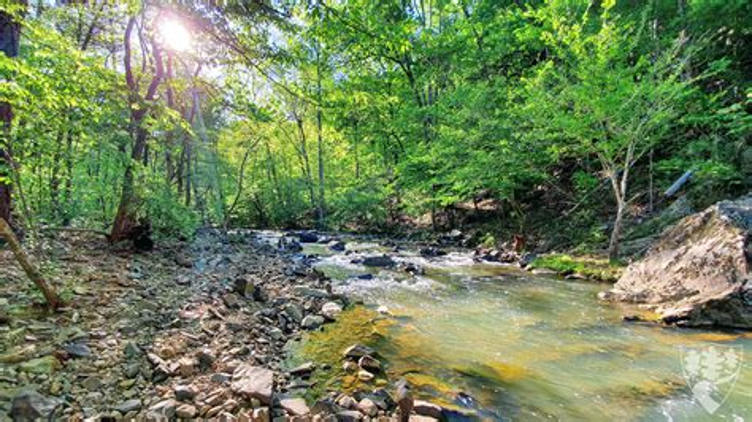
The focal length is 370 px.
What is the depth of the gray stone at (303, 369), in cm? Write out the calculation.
Edges: (288, 372), (315, 365)
Actual size ≈ 29.6 cm
Size in the image = √((315 − 288)² + (372 − 365)²) = 28 px
Depth = focal length × actual size ÷ size in the image = 370 × 29.6 ÷ 28 = 391.1 cm
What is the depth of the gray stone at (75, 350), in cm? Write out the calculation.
Edges: (63, 349), (90, 349)
Actual size ≈ 24.5 cm
Size in the image = 90 − 63 = 27 px
Depth = focal length × actual size ÷ size in the image = 370 × 24.5 ÷ 27 = 335.7 cm
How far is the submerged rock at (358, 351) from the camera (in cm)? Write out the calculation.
Edges: (343, 351), (374, 351)
Actual size ≈ 37.5 cm
Size in the image = 374 − 343 = 31 px
Depth = focal length × actual size ÷ size in the image = 370 × 37.5 ÷ 31 = 447.6 cm
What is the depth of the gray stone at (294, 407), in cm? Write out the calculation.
Edges: (280, 406), (308, 406)
Actual size ≈ 24.7 cm
Size in the image = 308 − 280 = 28 px
Depth = focal length × actual size ÷ size in the image = 370 × 24.7 ÷ 28 = 326.4 cm
